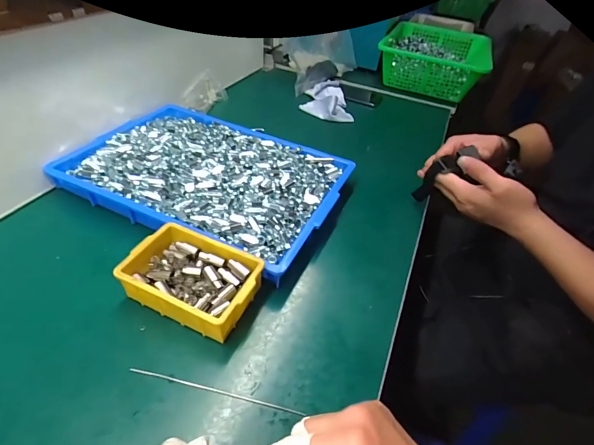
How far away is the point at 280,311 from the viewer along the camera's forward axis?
0.434 metres

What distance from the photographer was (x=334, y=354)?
389 mm

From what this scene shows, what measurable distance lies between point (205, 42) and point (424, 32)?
28.74 inches

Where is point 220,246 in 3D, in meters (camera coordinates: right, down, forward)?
(-0.098, 0.031, 0.431)

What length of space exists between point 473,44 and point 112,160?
1160 millimetres

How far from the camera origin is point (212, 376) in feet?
1.192

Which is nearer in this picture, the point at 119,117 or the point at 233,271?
the point at 233,271

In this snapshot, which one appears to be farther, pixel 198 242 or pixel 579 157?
pixel 579 157

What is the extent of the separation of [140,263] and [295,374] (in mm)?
231

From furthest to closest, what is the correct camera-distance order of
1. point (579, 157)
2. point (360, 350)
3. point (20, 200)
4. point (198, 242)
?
point (579, 157) > point (20, 200) > point (198, 242) > point (360, 350)

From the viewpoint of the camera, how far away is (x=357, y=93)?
1.168m

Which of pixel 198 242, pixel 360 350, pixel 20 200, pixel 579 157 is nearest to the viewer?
pixel 360 350

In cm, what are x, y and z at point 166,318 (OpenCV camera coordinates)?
(-15.5, 11.5, 40.3)

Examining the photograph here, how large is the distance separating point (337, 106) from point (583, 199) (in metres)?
0.537

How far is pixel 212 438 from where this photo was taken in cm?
32.1

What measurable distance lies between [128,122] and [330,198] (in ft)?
1.368

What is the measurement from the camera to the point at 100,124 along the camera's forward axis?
593mm

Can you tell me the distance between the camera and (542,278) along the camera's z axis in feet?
1.653

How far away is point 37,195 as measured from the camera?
53.8cm

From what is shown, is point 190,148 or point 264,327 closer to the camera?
point 264,327

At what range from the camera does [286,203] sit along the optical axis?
1.677ft

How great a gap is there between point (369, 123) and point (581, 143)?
0.400 meters

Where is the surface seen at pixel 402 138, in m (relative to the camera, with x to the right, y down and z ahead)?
(0.225, -0.178, 0.719)
